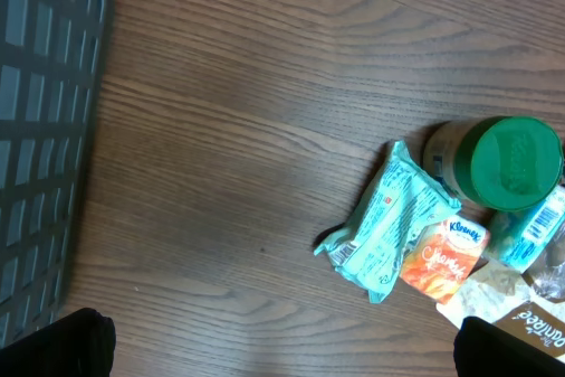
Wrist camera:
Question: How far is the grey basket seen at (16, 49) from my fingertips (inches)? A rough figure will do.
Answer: 7 in

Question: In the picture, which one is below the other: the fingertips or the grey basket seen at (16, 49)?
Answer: The fingertips

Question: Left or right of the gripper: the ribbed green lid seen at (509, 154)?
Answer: Right

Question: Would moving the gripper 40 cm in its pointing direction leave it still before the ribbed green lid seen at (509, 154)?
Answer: No

